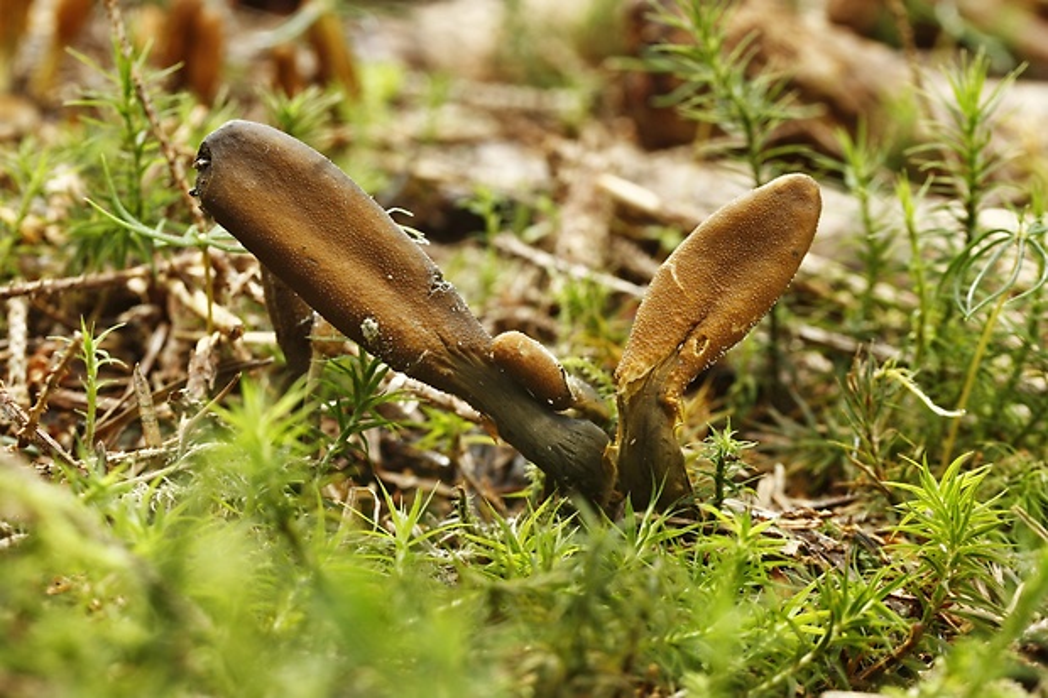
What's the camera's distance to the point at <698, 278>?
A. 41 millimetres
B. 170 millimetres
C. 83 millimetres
B

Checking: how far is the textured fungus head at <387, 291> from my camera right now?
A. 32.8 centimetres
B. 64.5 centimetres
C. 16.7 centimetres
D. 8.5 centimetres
C

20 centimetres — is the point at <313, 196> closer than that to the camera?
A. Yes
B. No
A

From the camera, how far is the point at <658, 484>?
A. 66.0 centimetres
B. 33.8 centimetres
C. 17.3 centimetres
C

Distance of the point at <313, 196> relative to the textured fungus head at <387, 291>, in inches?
0.5 inches

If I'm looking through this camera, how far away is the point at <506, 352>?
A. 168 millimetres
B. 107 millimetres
A

